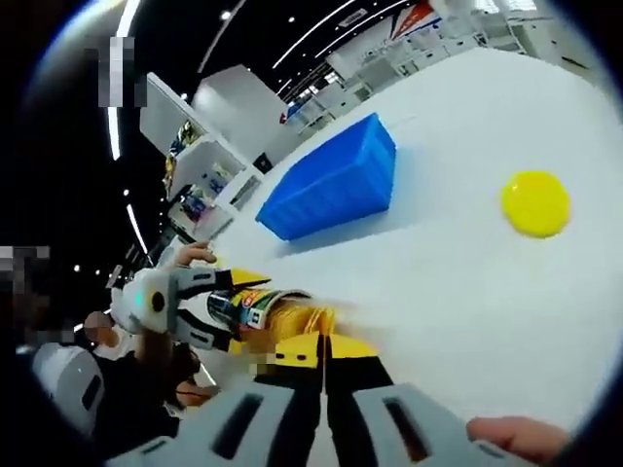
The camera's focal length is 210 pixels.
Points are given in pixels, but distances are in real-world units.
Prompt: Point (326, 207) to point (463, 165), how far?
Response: 18.2 centimeters.

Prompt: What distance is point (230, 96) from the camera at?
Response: 234.3 centimeters.

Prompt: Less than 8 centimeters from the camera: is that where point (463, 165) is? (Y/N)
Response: N.

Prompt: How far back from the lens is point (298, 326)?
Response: 13.5 centimeters.

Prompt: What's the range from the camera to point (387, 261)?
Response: 19.1 centimeters.

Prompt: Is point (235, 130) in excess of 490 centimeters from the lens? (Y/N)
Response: N.

